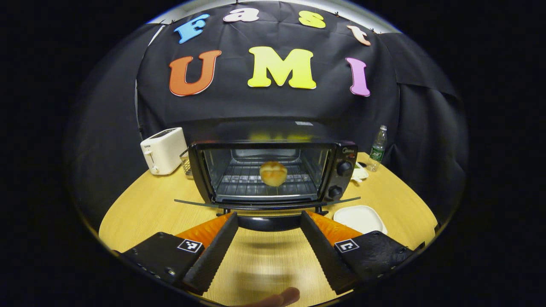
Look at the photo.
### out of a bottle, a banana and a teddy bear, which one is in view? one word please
bottle

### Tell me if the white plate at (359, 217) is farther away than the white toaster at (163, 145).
no

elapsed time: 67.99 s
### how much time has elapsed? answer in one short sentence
67.99 s have elapsed.

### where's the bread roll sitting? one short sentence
the bread roll is inside the open toaster oven.

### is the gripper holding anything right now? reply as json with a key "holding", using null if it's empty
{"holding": null}

